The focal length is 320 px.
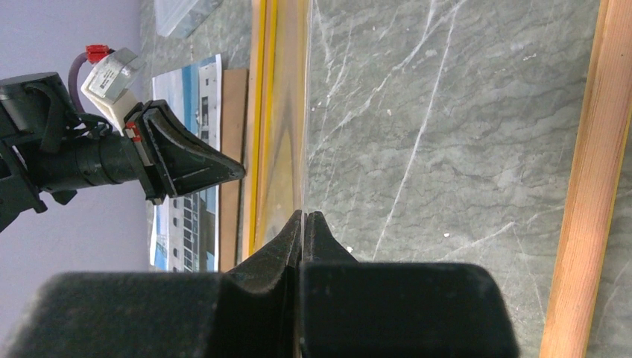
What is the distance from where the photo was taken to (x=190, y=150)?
350mm

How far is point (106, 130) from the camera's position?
1.114 ft

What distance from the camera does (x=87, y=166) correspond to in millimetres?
331

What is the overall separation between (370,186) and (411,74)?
0.326 ft

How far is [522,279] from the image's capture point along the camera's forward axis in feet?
0.672

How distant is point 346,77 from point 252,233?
23.1 centimetres

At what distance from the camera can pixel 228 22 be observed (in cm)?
45.1

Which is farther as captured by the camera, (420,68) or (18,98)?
(18,98)

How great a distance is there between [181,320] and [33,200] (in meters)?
0.383

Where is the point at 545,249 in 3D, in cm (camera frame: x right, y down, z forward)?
(13.7, 4.4, 19.5)

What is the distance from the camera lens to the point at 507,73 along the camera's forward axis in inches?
8.14

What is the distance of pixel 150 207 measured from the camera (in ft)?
2.371

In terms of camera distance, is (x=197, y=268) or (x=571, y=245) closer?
(x=571, y=245)

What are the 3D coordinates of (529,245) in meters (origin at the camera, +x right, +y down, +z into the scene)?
(0.131, 0.043, 0.202)

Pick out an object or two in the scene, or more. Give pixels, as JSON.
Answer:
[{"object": "clear sheet", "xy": [287, 112]}]

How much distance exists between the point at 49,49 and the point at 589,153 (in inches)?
34.14

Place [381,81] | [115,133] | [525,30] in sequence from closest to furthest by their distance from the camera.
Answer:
[525,30] → [381,81] → [115,133]

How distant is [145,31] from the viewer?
0.707 m
